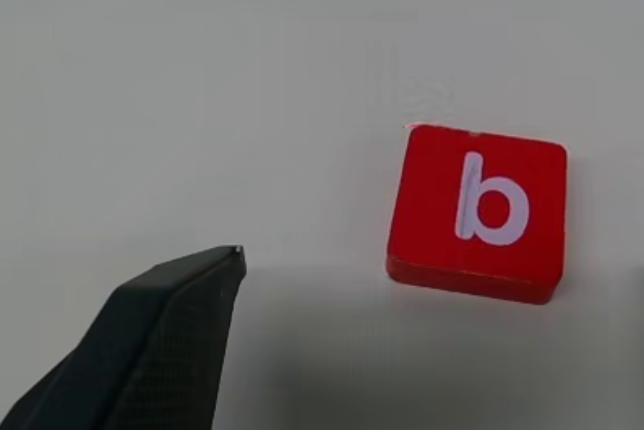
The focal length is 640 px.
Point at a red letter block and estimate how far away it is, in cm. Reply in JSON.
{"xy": [479, 205], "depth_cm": 12.0}
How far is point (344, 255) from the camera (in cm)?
12.9
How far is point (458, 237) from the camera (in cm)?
11.7
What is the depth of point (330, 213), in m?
0.134
